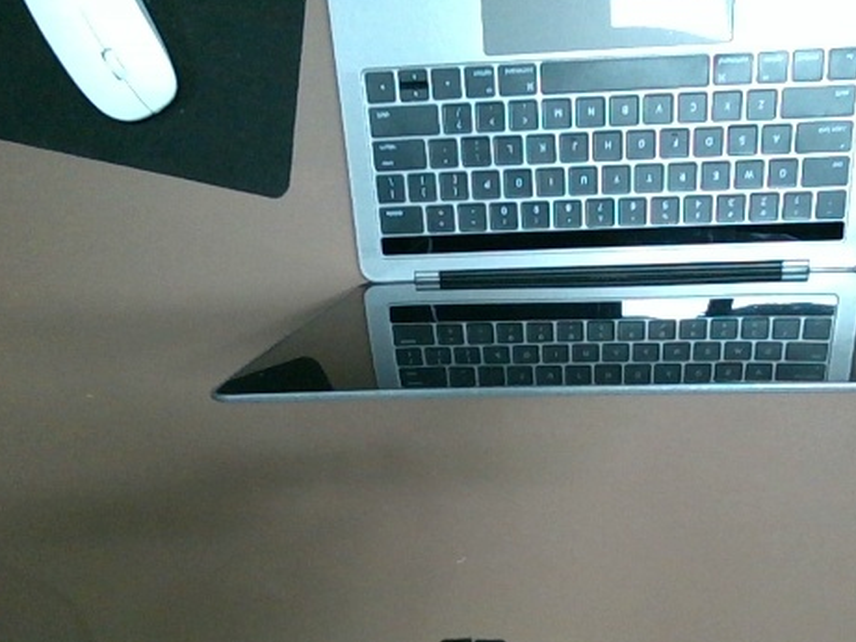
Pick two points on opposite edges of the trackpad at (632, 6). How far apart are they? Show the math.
Actual size: about 13.4 cm
Edges: (481, 6), (732, 6)
Size in pixels = 732 - 481 = 251 px
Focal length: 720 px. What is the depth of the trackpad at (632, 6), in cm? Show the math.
Depth = focal length * actual size / size in pixels = 720 * 13.4 / 251 = 38.4 cm
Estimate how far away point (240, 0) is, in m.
0.399
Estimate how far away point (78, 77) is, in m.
0.400
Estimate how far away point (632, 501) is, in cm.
48.9
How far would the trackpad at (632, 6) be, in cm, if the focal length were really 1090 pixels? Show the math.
Depth = focal length * actual size / size in pixels = 1090 * 13.4 / 251 = 58.2 cm
